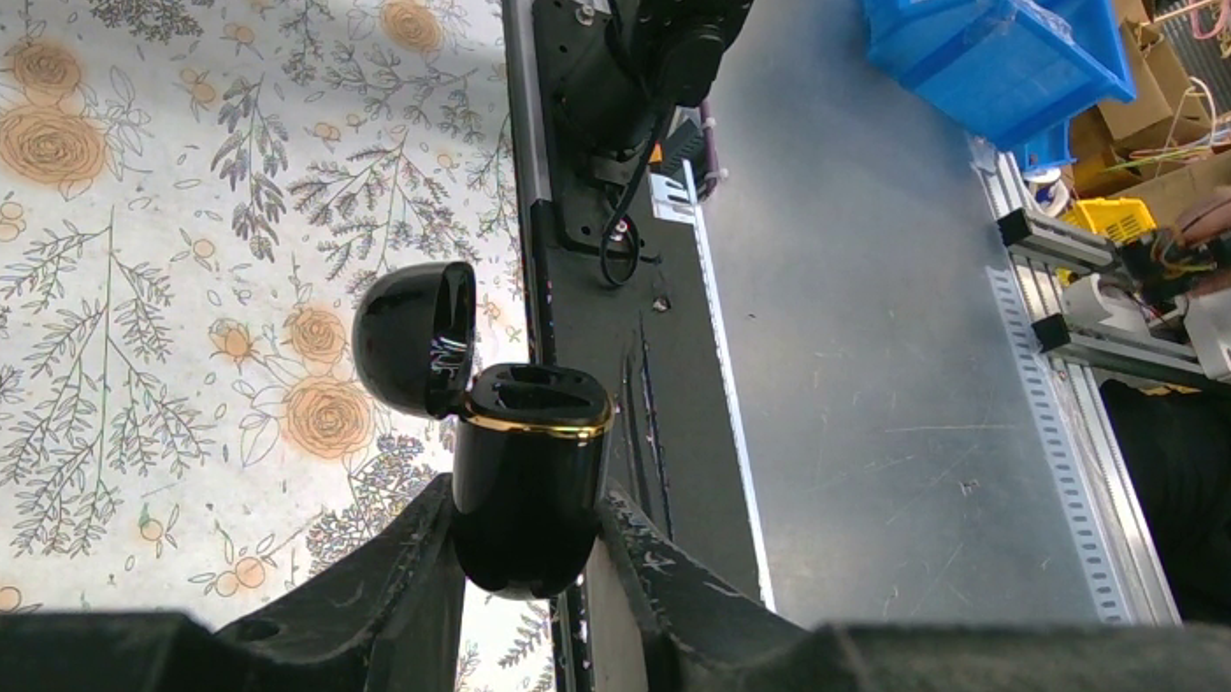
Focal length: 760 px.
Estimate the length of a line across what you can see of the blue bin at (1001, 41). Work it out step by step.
True span ≈ 24.7 cm
Opposite edges: (870, 58), (1124, 58)
Apparent span = 1124 - 870 = 254 px
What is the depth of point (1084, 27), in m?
0.75
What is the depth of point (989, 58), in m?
0.68
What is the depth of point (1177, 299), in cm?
75.9
